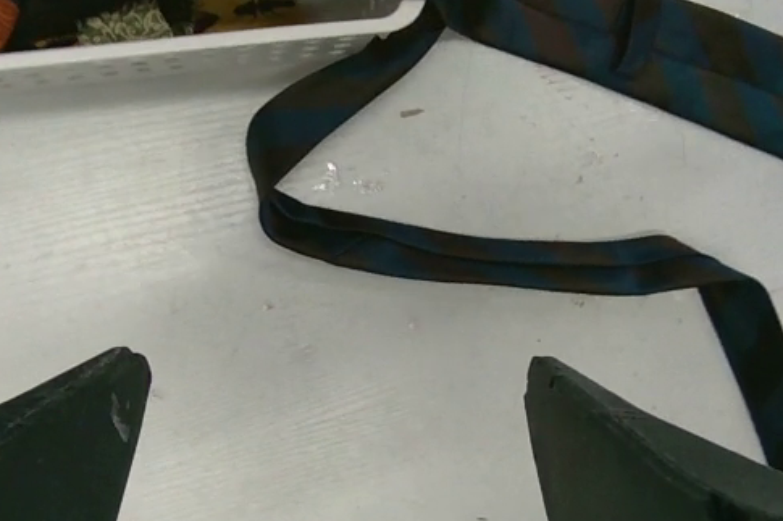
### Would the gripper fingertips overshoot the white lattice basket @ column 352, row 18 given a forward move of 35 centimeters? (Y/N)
Y.

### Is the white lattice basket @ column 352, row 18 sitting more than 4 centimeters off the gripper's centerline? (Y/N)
N.

